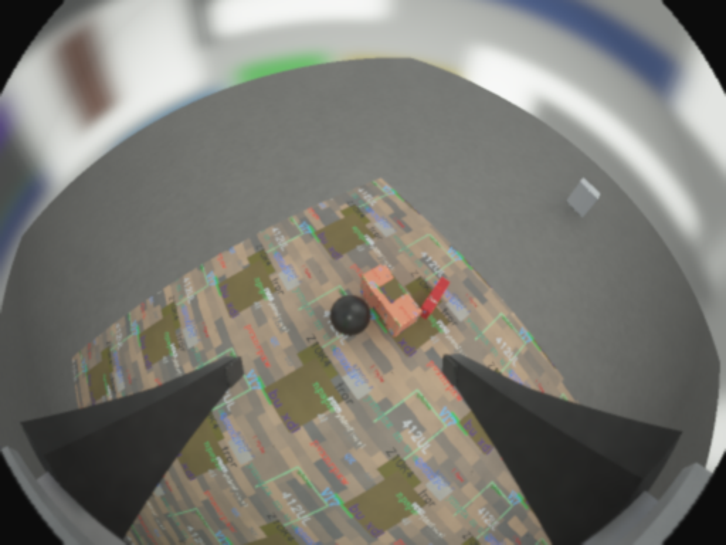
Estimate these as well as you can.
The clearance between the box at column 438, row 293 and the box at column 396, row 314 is 1.4 centimeters.
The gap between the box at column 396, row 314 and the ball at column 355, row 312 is 1.1 centimeters.
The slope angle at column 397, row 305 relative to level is 1 degree.
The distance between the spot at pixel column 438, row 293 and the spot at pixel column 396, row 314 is 8.5 centimeters.
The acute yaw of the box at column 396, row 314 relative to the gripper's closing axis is 58 degrees.
